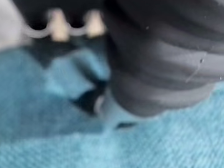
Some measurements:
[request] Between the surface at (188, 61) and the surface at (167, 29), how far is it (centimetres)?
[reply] around 1.4 centimetres
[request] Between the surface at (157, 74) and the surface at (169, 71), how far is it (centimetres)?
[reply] around 0.5 centimetres
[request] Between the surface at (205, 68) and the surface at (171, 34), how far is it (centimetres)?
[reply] around 1.8 centimetres
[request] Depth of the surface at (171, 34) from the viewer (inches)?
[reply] around 2.8 inches
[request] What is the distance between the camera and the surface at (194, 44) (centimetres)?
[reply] around 7.1 centimetres
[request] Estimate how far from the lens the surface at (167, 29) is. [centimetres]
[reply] around 6.9 centimetres
